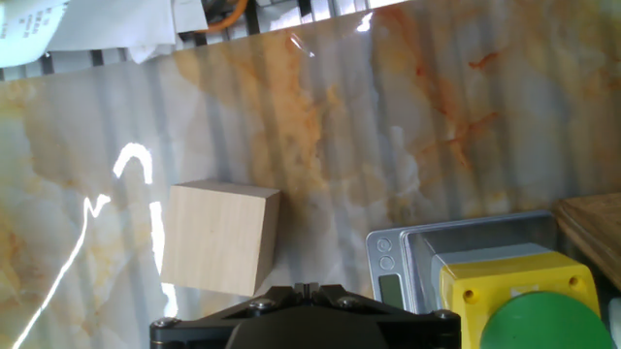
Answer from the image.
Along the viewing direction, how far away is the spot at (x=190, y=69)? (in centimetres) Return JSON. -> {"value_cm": 32.3}
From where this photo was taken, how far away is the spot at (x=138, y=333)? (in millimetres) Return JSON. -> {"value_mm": 330}
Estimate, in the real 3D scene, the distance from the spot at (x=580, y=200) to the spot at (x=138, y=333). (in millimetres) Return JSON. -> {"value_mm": 328}
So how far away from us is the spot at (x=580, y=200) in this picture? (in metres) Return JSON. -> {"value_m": 0.293}
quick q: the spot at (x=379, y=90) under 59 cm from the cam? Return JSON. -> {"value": true}
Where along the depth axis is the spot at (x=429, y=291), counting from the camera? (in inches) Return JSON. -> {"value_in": 11.8}
